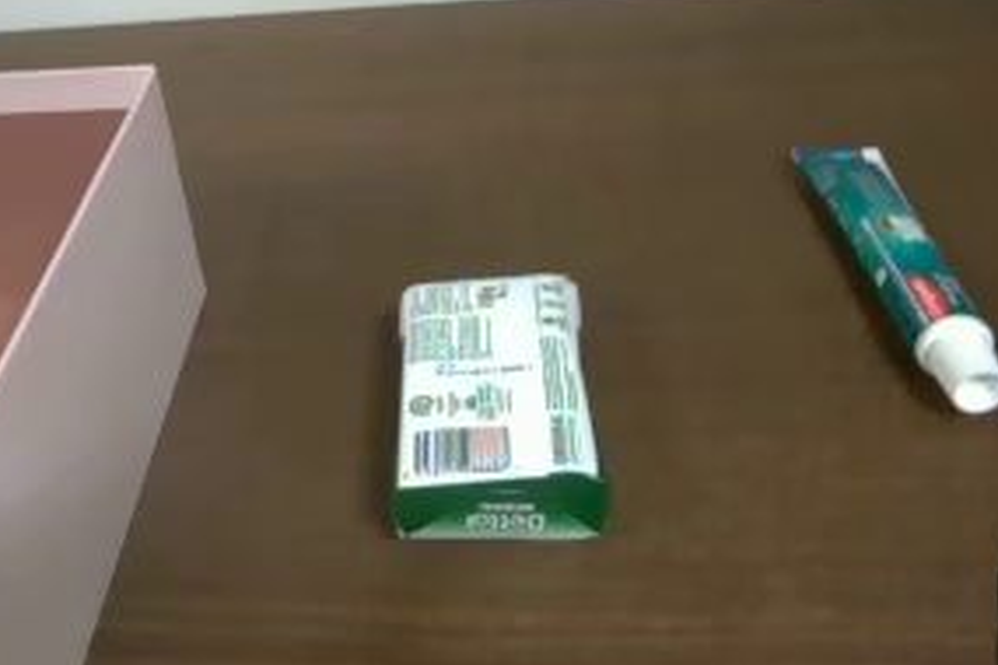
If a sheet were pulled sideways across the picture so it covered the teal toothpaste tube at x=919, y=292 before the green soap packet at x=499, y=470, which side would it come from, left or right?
Right.
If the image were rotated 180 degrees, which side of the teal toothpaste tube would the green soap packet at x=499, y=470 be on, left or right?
Right.
